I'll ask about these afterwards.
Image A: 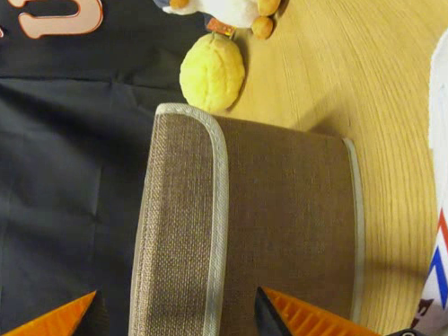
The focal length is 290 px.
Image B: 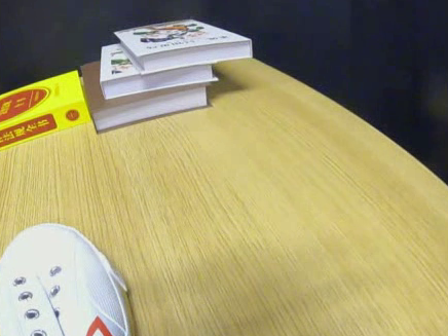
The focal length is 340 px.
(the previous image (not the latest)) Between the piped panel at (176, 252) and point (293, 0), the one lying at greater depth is point (293, 0).
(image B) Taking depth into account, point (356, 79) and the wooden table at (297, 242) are 81 cm apart.
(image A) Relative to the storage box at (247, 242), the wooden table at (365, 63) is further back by 5 cm.
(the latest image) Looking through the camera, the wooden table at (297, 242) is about 25 cm away.
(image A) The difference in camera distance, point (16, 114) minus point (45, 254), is 13 cm.
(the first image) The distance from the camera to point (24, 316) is 74 cm.
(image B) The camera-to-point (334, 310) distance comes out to 19 cm.
